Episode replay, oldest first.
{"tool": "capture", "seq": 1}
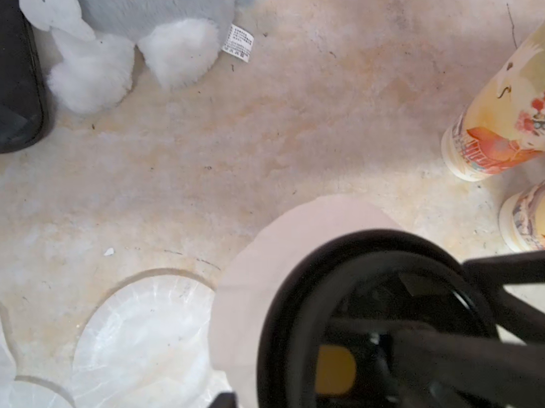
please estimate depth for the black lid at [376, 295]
About 10.3 centimetres from the camera.
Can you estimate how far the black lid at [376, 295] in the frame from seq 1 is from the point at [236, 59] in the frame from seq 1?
28.5 centimetres
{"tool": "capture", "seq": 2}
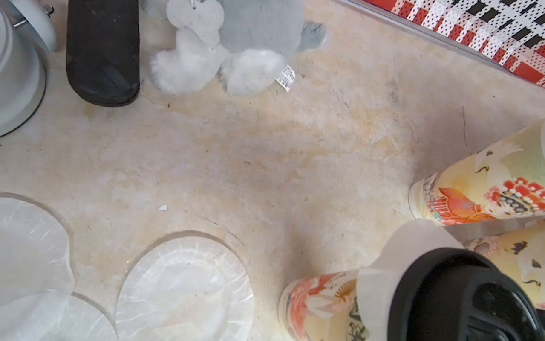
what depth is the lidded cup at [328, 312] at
The lidded cup at [328, 312] sits about 19.3 centimetres away.
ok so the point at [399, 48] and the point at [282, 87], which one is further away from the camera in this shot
the point at [399, 48]
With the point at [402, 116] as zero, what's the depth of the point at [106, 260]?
Roughly -19.4 centimetres.
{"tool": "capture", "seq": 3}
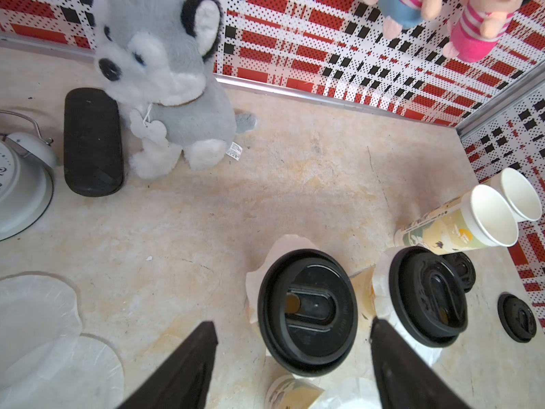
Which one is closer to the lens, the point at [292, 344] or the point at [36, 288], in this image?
The closer one is the point at [292, 344].
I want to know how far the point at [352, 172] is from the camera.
Its depth is about 48.3 centimetres.
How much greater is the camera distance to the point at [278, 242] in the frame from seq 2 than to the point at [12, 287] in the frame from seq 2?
9.7 centimetres.
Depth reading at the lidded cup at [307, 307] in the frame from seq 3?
Looks like 17.8 centimetres.
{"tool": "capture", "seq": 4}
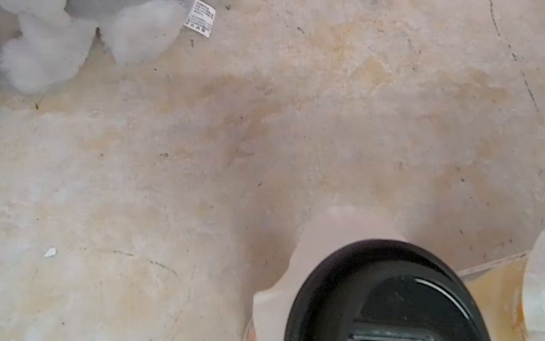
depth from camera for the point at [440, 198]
41.7 centimetres, roughly.
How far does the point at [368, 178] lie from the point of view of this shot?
40.4 centimetres or so.
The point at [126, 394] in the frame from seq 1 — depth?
Depth: 26.1 centimetres.
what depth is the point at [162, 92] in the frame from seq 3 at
Around 25.3 centimetres.
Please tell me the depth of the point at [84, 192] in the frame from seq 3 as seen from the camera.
The camera is 32.0 centimetres from the point at [84, 192] in the frame from seq 3.
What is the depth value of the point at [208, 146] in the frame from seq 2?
Depth: 30.5 centimetres.
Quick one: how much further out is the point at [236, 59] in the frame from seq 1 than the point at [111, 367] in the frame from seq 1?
by 6.9 centimetres
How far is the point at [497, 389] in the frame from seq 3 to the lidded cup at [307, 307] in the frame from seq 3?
It's about 50.3 centimetres.
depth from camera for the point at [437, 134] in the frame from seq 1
Approximately 32.5 centimetres.
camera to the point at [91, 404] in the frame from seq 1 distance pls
It's roughly 25.8 centimetres from the lens.
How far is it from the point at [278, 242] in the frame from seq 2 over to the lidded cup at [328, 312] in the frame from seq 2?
Approximately 11.6 centimetres.
